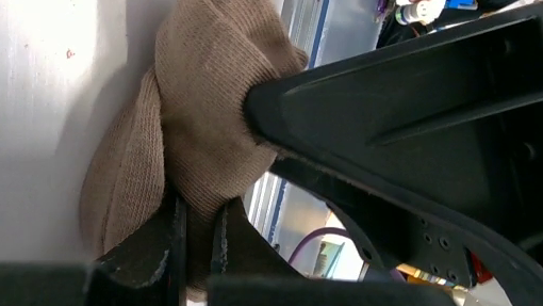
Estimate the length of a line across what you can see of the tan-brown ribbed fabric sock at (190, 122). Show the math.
True span ≈ 4.3 cm
Endpoints: (137, 95), (269, 163)
Apparent span = √((269 − 137)² + (163 − 95)²) = 148 px
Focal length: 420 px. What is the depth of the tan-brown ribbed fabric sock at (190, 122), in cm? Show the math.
Depth = focal length × true span / apparent span = 420 × 4.3 / 148 = 12.2 cm
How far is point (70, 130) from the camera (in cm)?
10.7
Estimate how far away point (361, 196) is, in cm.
18.9
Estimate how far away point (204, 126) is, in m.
0.115
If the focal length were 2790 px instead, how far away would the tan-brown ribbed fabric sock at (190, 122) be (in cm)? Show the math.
Depth = focal length × true span / apparent span = 2790 × 4.3 / 148 = 81.1 cm
